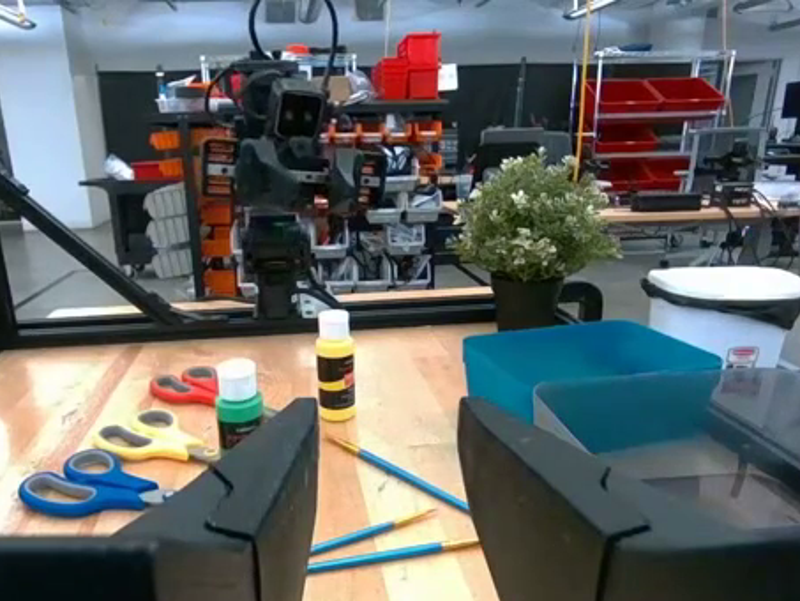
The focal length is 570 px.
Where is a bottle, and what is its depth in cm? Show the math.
Pixel: (334, 343)
Edges: (334, 310), (334, 419)
Size in pixels = 419 - 310 = 109 px
Real size ≈ 9.9 cm
Distance from the camera = focal length · real size / size in pixels = 570 · 9.9 / 109 = 51.8 cm
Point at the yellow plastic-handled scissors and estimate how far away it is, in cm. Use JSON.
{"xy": [154, 439], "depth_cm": 48.8}
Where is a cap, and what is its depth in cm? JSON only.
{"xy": [235, 370], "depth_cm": 39.3}
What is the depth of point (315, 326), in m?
0.768
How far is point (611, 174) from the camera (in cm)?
369.8
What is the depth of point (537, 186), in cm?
63.9
